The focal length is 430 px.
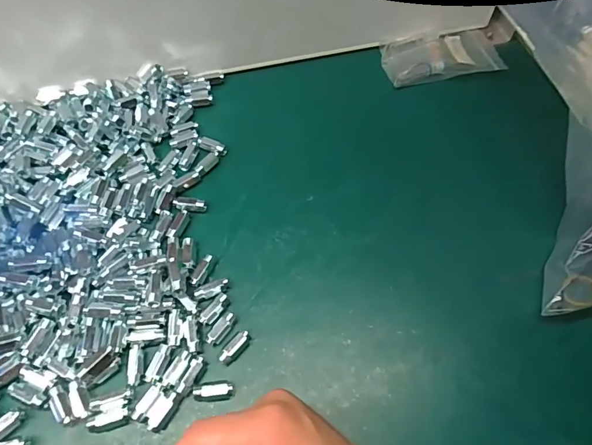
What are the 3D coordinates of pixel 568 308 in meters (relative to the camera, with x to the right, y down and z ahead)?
(0.199, 0.063, 0.315)

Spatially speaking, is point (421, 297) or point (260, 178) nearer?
point (421, 297)

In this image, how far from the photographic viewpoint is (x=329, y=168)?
403 mm

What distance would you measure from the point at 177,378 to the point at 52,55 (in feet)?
1.058

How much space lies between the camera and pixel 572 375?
0.318 metres

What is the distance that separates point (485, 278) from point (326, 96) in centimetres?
23.8

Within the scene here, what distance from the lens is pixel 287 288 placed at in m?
0.344

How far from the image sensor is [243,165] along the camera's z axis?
0.405m

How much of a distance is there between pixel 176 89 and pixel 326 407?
0.328 m

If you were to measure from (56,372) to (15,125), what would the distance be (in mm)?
239

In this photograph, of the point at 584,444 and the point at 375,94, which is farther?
the point at 375,94

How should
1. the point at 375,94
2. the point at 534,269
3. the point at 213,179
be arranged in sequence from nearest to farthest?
the point at 534,269, the point at 213,179, the point at 375,94

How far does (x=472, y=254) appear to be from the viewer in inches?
14.04

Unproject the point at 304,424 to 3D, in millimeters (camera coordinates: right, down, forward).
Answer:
(4, 107, 227)

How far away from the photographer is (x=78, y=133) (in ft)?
1.339

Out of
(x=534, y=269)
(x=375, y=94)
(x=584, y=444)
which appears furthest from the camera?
(x=375, y=94)

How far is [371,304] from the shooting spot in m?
0.338

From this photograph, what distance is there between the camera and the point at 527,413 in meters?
0.312

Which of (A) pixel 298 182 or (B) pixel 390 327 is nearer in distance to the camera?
(B) pixel 390 327

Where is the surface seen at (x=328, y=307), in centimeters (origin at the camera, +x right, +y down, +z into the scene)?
(2.6, 6.7, 33.8)

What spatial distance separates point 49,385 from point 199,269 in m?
0.129

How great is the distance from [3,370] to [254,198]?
226 millimetres

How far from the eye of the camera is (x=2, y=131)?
399mm
